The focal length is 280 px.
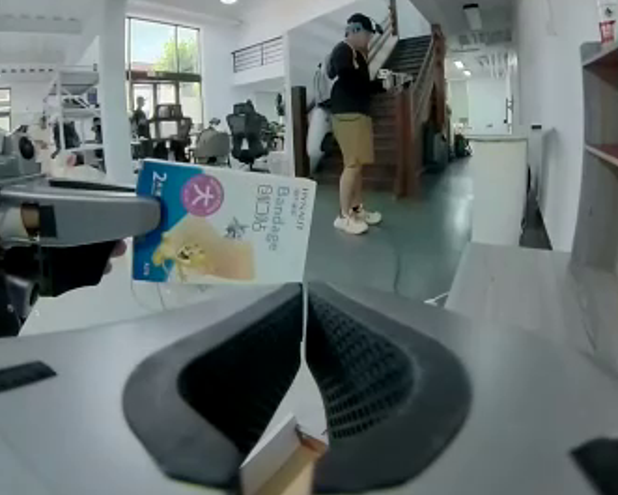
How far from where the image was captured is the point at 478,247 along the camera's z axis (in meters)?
0.906

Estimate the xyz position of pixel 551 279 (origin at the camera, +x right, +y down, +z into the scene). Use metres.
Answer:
(0.650, 0.134, 0.670)

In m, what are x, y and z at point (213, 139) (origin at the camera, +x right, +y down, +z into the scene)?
(-1.129, -1.212, 3.027)

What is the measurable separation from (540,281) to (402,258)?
45.68 inches

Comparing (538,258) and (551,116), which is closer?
(538,258)

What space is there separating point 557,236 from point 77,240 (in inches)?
76.94

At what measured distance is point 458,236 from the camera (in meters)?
2.007

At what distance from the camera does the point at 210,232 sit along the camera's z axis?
20.0 cm

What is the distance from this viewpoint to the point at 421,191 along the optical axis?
316.5cm

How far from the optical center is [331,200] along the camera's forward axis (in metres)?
3.137

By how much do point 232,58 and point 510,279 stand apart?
214.12 inches

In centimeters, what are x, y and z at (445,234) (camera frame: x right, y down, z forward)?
(102.4, -5.6, 207.4)

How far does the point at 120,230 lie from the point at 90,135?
166.42 inches

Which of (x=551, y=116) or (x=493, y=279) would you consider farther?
(x=551, y=116)

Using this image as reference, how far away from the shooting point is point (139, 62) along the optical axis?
366.5cm

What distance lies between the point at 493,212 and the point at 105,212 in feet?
5.894

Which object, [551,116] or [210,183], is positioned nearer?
[210,183]

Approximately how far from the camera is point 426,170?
12.982 ft

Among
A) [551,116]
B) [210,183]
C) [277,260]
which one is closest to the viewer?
[210,183]

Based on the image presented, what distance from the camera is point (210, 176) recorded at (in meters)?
0.189

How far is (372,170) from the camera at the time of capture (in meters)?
3.347

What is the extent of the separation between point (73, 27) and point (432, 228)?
5.350 metres

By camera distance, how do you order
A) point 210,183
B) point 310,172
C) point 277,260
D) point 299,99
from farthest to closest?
point 310,172 > point 299,99 > point 277,260 > point 210,183
